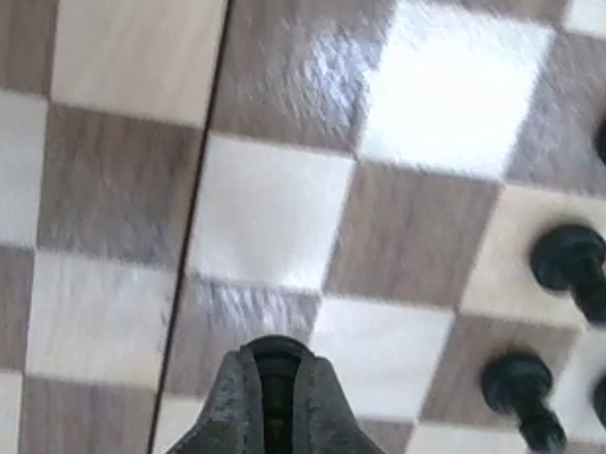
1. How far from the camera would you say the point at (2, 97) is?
Close to 0.151 metres.
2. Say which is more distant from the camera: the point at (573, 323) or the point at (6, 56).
The farther one is the point at (573, 323).
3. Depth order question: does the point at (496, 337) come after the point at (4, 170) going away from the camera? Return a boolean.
true
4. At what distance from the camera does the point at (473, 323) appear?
It's 0.183 metres away.
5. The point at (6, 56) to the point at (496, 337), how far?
It's about 0.114 metres.
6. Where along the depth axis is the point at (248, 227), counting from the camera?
About 0.167 metres from the camera.
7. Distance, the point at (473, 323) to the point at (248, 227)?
Somewhere around 0.054 metres.
